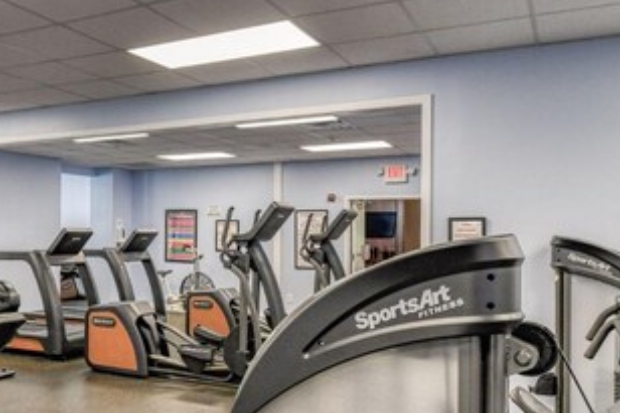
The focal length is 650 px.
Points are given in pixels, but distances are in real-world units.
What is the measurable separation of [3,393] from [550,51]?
194 inches

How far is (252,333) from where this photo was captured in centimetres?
580

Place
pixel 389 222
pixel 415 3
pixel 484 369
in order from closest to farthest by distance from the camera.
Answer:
pixel 484 369 → pixel 415 3 → pixel 389 222

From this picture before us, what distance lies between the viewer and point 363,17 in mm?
3925

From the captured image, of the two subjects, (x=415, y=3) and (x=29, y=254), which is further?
(x=29, y=254)

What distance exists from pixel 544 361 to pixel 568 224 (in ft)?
9.60

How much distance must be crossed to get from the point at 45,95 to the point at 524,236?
13.5 feet

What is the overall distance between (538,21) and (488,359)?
10.8ft

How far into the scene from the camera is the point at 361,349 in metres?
1.30

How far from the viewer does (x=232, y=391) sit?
18.8ft

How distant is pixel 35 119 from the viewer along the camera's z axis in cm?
621

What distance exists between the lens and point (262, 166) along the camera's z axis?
11012 millimetres

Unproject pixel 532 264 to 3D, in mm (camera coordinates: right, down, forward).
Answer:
(1386, 383, 4442)

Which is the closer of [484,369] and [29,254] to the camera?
[484,369]

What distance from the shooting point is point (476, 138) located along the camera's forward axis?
15.3 ft

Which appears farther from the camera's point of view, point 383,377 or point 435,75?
point 435,75

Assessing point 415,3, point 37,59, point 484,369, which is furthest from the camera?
point 37,59

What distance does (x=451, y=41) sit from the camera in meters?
4.42

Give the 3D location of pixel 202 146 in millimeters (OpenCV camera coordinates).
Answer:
(-1463, -806, 8595)

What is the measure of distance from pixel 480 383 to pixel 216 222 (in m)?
10.1

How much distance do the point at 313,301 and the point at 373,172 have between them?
30.0 ft

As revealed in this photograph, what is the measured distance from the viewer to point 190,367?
5947 millimetres

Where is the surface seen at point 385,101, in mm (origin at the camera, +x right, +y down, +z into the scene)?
(520, -757, 4924)
